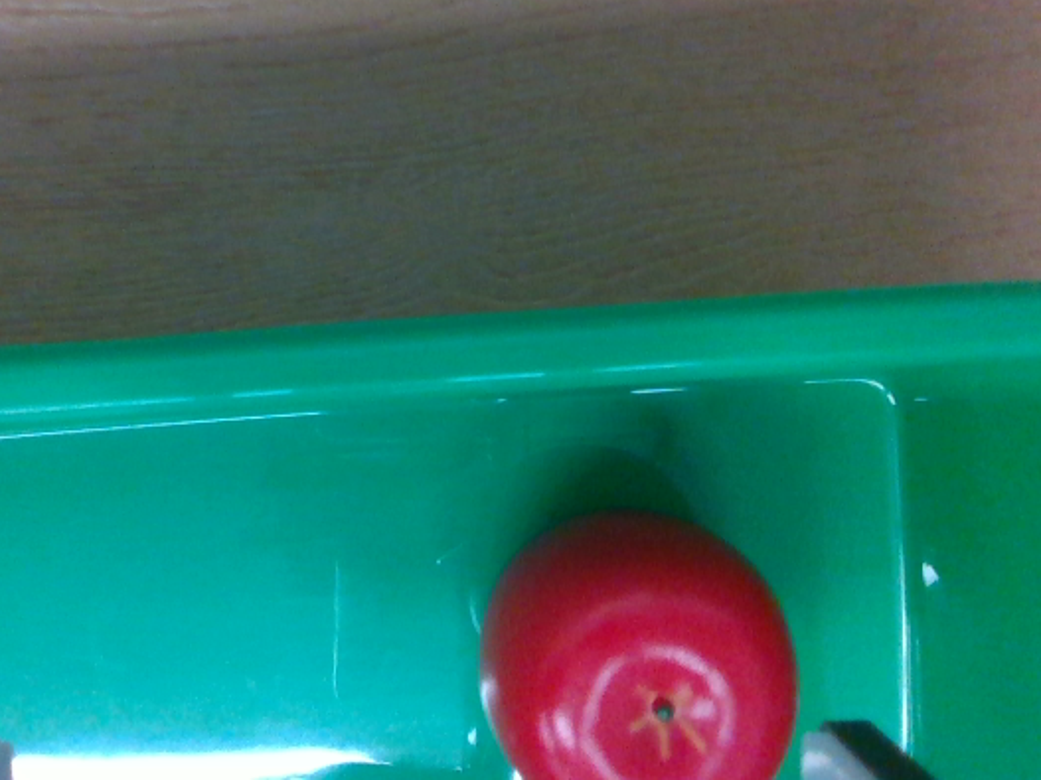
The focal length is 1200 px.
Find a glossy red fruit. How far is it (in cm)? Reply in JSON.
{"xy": [639, 656], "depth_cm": 26.8}
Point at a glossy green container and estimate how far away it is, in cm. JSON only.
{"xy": [214, 557], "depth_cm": 33.3}
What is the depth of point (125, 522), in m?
0.331
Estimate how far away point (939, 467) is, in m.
0.318
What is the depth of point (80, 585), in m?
0.333
